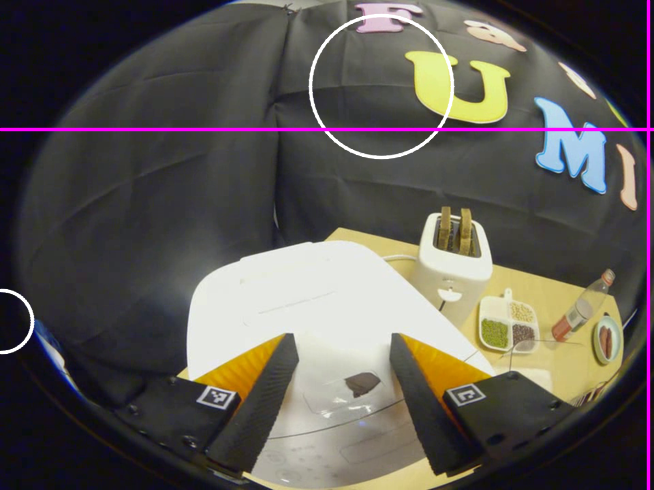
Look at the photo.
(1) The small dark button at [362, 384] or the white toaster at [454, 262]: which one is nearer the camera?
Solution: The small dark button
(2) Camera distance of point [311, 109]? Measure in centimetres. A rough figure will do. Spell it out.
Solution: Sixty-five centimetres
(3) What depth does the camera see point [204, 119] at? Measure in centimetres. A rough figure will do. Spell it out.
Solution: Fifty-one centimetres
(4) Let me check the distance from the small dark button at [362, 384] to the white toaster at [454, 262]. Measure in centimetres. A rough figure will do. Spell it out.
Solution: Twenty-nine centimetres
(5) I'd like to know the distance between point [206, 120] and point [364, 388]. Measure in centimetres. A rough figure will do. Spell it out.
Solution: Eighty-two centimetres
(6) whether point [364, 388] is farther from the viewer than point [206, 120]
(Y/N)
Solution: N
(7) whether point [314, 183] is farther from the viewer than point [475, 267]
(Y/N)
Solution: Y
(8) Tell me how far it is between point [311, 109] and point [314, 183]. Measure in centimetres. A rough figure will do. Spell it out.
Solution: Thirty-three centimetres
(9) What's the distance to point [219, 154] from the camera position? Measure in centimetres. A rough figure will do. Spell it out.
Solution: Sixty-one centimetres
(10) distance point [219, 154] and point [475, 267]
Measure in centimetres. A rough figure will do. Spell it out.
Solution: Seventy-nine centimetres
